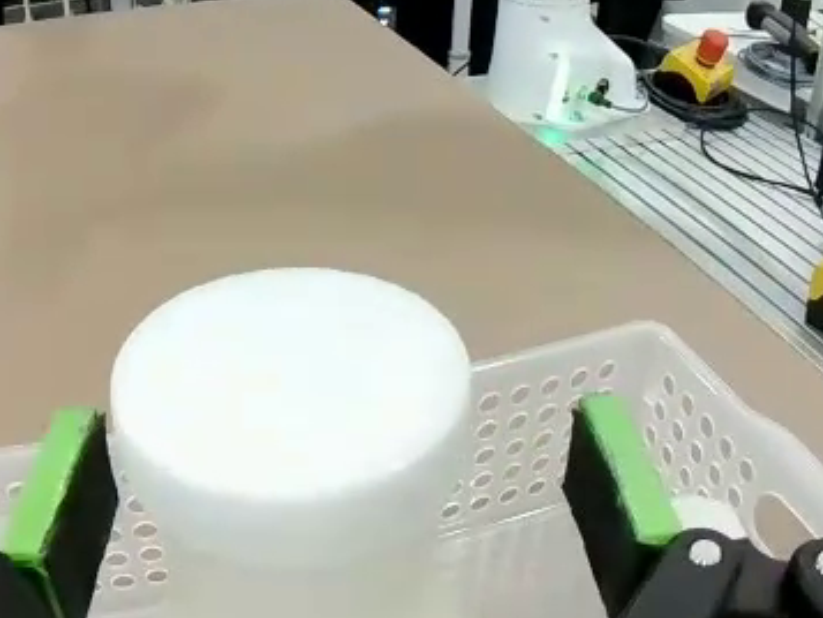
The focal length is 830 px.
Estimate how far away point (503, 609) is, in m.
0.26
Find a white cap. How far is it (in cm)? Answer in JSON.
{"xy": [291, 404], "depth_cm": 11.6}
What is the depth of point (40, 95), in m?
0.73
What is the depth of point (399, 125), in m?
0.66
